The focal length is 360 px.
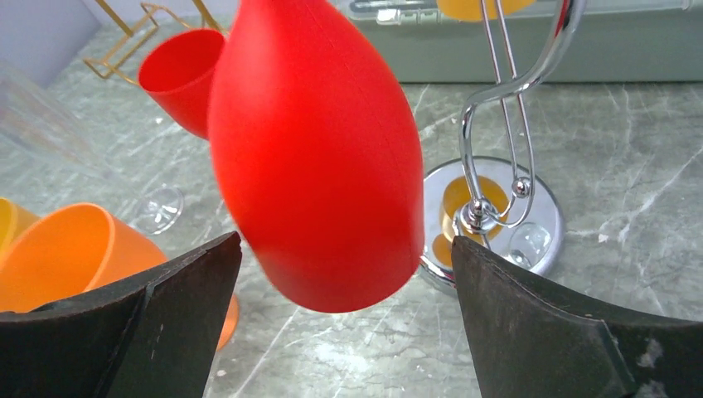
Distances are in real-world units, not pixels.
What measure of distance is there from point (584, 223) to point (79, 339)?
1.210ft

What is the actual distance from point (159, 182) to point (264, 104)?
0.450m

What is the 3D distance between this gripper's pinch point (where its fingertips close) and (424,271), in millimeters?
198

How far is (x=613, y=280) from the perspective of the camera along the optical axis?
0.977 ft

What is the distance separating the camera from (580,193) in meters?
0.343

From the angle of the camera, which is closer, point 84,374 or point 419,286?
point 84,374

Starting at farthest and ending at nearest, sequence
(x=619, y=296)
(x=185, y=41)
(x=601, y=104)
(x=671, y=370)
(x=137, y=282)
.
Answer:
(x=601, y=104), (x=185, y=41), (x=619, y=296), (x=137, y=282), (x=671, y=370)

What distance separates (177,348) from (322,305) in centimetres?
5.7

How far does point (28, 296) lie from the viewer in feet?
0.780

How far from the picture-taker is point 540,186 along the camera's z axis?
1.112 feet

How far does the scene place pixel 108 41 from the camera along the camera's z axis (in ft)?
2.385

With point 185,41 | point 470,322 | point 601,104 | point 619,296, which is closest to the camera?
point 470,322

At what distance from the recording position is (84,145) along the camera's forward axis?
346 mm

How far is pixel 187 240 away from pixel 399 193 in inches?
14.60

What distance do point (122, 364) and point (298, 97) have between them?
0.245ft

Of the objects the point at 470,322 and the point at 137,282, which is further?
the point at 470,322

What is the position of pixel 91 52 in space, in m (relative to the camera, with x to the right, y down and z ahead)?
(-0.539, -0.293, 0.720)

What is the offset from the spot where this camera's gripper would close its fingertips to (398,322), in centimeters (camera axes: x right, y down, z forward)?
(4.2, 9.3, 16.9)

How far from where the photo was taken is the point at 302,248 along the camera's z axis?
123 millimetres

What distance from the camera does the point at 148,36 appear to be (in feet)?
2.276

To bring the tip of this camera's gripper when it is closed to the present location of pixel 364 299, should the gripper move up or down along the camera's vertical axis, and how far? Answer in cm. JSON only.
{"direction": "down", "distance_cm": 2.2}

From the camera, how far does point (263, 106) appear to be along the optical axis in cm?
9.9

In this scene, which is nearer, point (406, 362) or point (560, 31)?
point (560, 31)

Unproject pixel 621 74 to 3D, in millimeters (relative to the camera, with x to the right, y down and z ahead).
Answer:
(282, -132, 381)

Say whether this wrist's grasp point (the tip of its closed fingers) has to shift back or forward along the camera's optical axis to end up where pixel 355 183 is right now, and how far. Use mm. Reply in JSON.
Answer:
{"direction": "back", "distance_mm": 39}

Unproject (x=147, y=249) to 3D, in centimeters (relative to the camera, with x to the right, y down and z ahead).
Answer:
(-14.7, 3.6, 25.0)

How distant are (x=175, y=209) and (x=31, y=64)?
530mm
